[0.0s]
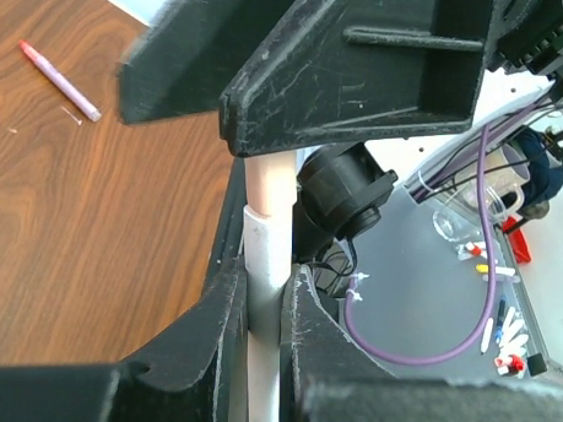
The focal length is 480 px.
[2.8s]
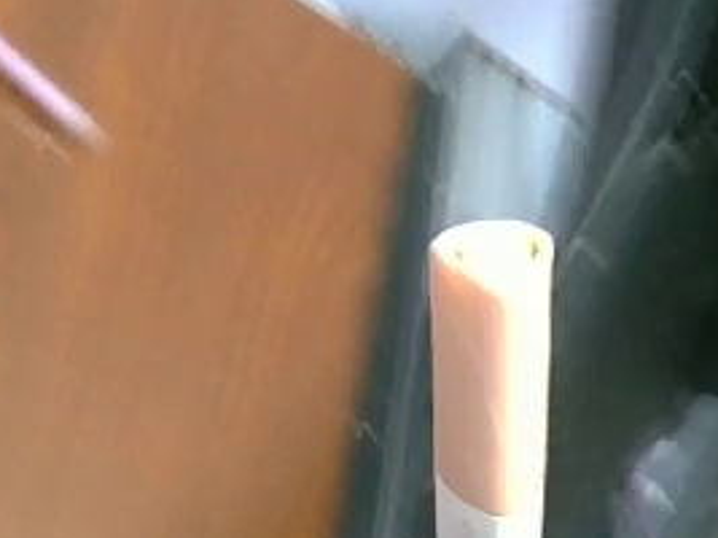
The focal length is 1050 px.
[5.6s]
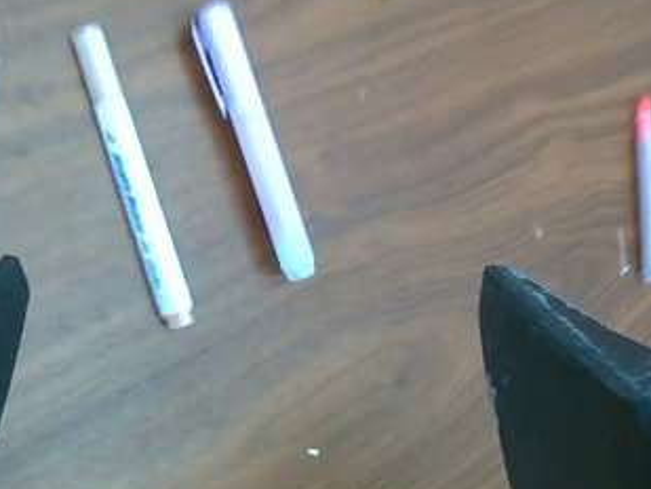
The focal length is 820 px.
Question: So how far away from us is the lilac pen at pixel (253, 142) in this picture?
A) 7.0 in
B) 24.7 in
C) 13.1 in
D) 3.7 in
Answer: C)

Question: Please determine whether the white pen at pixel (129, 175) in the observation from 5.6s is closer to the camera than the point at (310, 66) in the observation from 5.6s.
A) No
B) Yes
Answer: B)

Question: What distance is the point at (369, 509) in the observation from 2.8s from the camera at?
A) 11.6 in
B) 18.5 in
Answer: B)

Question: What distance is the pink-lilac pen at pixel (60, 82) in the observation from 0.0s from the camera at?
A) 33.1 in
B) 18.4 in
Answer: B)

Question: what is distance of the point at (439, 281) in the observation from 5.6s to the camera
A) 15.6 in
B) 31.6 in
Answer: A)

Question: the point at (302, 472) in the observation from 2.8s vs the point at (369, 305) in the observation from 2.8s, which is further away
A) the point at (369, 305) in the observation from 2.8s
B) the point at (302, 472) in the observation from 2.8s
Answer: A)

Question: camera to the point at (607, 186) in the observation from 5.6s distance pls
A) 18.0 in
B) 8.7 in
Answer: A)

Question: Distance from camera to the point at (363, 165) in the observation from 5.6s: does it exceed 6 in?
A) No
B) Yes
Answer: B)

